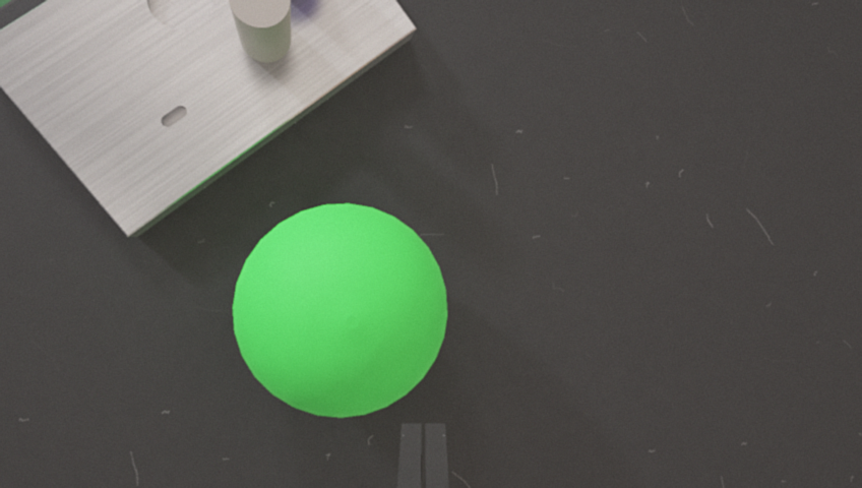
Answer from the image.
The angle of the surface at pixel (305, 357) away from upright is 65°.
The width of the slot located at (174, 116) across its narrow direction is 4 millimetres.
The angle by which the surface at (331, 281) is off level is 23°.
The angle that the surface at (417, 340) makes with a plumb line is 53°.
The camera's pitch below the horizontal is 78°.
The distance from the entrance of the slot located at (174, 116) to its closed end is 4 millimetres.
